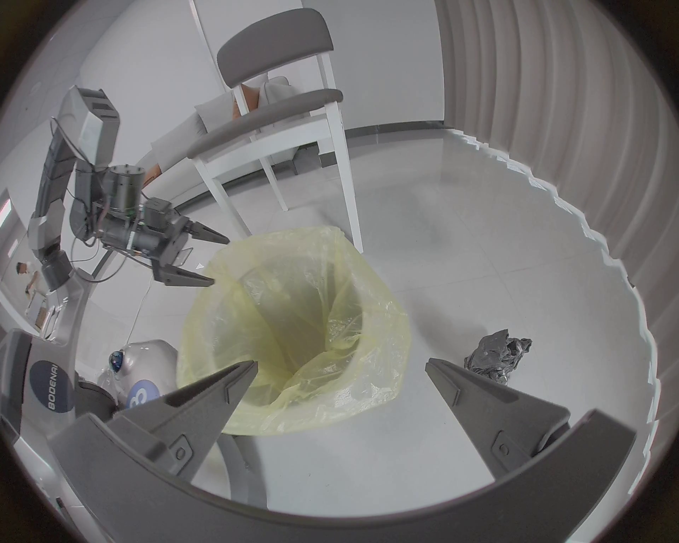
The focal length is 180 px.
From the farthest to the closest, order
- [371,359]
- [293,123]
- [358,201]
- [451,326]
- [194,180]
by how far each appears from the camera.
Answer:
[194,180]
[358,201]
[451,326]
[293,123]
[371,359]

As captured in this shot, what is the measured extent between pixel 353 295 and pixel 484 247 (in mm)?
547

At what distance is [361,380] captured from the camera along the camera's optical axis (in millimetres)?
157

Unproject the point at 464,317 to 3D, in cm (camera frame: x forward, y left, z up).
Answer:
(38.7, -31.0, -11.1)

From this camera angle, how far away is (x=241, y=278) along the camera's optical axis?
0.267 m

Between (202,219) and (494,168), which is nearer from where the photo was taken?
(494,168)

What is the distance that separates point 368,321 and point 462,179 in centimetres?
98.0

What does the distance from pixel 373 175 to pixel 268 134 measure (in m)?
0.743

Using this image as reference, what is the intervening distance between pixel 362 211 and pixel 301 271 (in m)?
0.544

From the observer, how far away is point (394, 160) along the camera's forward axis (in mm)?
1017

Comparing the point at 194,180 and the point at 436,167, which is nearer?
the point at 436,167

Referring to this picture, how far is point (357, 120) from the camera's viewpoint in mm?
1436

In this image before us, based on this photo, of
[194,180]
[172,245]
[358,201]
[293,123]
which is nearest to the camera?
[172,245]

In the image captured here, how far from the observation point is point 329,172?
1070mm

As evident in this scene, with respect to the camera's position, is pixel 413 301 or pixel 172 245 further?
pixel 413 301

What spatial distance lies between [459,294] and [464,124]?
1.703 metres

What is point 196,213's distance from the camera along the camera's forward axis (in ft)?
4.169

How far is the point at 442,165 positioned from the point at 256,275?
115.2cm

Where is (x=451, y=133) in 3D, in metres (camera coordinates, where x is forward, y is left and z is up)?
(1.321, -1.091, 1.336)

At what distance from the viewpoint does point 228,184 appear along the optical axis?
143.5 cm

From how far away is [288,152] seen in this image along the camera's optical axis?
40.80 inches

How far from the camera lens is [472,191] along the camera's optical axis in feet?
2.249

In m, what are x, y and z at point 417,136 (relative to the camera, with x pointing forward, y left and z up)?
(1.321, -0.701, 1.200)
